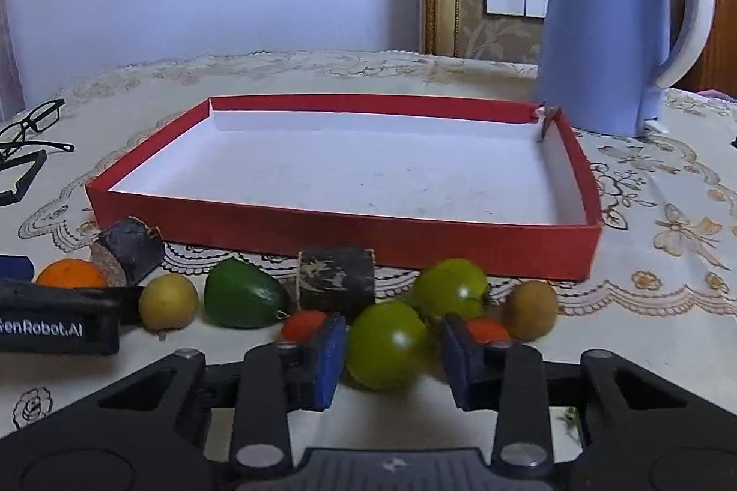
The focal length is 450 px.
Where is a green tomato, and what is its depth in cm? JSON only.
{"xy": [389, 337], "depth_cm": 15.9}
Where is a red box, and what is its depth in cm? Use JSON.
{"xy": [465, 177], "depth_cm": 32.0}
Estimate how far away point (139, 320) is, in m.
0.189
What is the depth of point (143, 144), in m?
0.303
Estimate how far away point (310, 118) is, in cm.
39.0
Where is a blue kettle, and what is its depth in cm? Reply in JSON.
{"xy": [606, 64], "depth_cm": 38.1}
